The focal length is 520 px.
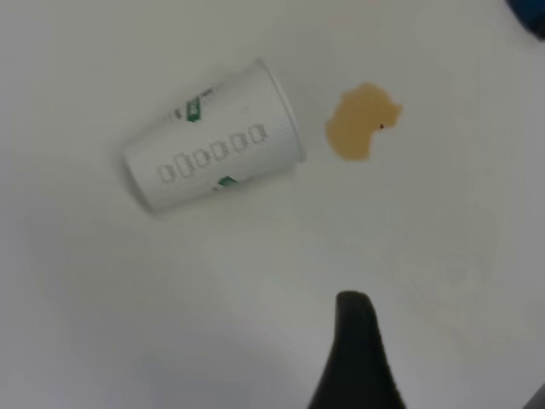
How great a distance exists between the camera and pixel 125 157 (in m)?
0.382

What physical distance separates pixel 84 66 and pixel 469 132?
1.130 feet

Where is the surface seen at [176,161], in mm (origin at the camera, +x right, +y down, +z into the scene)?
(-72, -35, 370)

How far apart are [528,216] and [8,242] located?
0.430 metres

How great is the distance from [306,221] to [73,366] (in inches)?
8.27

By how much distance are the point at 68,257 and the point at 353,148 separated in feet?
0.827

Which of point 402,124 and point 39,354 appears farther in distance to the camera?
point 402,124

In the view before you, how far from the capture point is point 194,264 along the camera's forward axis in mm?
418

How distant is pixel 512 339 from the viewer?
0.428 meters

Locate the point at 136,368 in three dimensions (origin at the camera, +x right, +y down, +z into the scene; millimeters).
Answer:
(-106, 118, 392)

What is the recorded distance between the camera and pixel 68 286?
403 millimetres

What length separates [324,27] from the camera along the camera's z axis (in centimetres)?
48.8

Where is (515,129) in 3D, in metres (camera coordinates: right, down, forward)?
(0.217, -0.075, 0.481)

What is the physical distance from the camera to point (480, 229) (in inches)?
17.75

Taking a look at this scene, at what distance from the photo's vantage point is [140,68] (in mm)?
459

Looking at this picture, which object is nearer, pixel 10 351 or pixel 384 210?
pixel 10 351

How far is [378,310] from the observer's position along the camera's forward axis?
423mm

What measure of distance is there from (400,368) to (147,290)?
20.8 centimetres

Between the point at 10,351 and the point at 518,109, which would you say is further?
the point at 518,109

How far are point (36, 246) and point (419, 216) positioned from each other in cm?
31.2

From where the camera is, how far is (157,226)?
1.388 feet
